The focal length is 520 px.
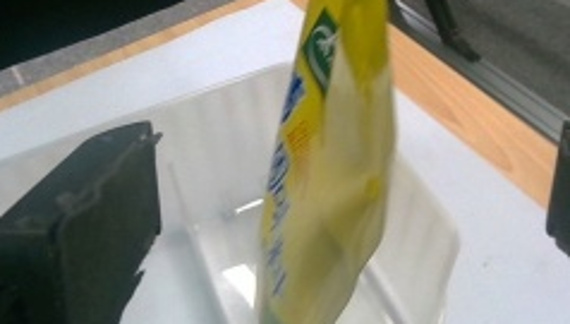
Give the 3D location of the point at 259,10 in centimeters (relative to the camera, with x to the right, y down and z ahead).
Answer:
(-2.2, -13.4, 45.3)

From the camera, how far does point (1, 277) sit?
66 millimetres

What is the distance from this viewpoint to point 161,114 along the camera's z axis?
25.7 centimetres

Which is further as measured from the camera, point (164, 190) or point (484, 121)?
point (484, 121)

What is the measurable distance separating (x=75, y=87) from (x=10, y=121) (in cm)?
5.1

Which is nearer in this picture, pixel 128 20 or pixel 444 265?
pixel 444 265

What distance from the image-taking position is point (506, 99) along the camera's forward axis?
48.40 inches

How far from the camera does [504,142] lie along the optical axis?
362 mm

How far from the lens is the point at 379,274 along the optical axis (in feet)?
0.94

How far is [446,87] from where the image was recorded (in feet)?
1.31

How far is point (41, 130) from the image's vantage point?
384 mm

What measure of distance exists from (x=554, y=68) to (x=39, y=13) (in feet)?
4.15

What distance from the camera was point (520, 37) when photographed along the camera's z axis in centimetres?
138.5

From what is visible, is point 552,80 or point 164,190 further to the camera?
point 552,80

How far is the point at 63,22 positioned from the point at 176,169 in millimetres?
1116

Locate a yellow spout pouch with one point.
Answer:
(331, 183)

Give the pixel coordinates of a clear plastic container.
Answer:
(420,282)

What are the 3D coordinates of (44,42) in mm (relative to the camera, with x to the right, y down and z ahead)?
(-573, -288, 1250)

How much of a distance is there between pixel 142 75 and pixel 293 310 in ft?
1.01
